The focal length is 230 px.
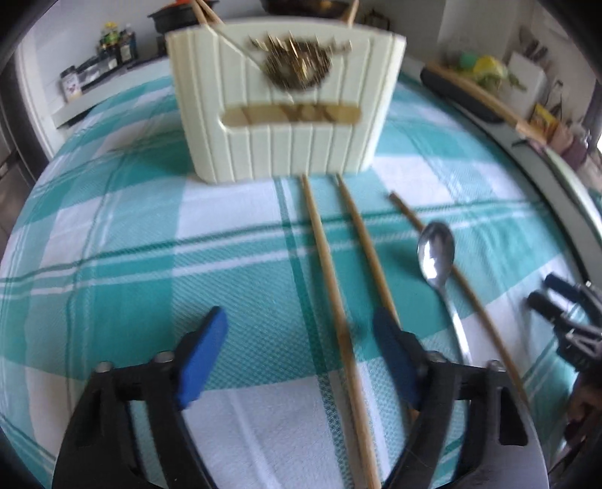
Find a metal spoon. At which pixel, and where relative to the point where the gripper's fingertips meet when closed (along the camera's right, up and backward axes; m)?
(438,260), offset (0.093, 0.027, -0.004)

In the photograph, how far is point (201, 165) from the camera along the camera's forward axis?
6.39 inches

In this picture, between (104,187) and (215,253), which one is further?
(104,187)

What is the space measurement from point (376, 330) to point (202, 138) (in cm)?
16.2

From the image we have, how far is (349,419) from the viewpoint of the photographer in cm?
9.3

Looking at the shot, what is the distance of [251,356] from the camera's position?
11.0 cm

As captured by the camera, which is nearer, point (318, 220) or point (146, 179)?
point (318, 220)

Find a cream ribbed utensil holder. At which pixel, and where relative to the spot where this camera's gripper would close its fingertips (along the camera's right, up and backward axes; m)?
(282, 113), offset (-0.010, 0.124, -0.003)

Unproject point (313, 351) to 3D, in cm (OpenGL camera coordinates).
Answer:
(0.8, -5.4, -11.3)

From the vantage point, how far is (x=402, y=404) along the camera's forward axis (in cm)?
9.6

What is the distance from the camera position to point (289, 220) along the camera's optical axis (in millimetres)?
160

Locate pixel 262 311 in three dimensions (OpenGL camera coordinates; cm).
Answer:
(-2.0, -3.4, -12.4)

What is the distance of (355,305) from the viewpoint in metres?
0.129

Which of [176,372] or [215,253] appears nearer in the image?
[176,372]

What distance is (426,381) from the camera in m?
0.060

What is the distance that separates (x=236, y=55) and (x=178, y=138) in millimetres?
162

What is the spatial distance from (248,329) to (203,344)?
0.128 feet

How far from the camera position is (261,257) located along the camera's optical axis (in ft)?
0.468

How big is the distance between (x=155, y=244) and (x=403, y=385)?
0.167m
